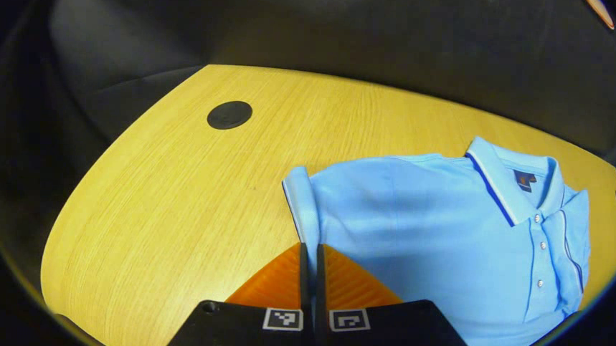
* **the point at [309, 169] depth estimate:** 8 inches
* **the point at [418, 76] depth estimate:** 10 inches
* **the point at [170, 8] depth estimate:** 8 inches
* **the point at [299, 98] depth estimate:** 10 inches
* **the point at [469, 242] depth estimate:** 6 inches
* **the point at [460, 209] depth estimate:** 6 inches
